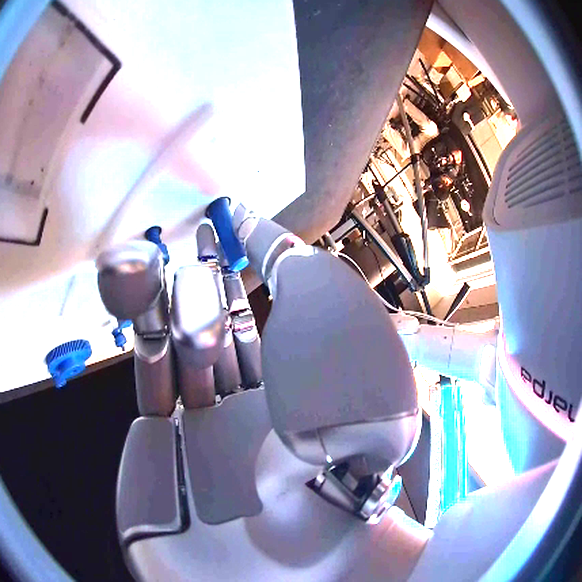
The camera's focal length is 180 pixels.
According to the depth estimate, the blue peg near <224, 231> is 11.5 cm from the camera.
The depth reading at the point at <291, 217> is 27.7 cm.
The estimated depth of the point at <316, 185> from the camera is 23.6 cm.
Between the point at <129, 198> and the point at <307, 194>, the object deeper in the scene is the point at <307, 194>.
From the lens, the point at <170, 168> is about 7.3 cm away.
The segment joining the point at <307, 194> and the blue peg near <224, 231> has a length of 16.2 cm.
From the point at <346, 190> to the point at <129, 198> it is 37.1 cm.
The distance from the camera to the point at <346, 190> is 35.1 cm.
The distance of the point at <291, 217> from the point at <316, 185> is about 6.0 cm.
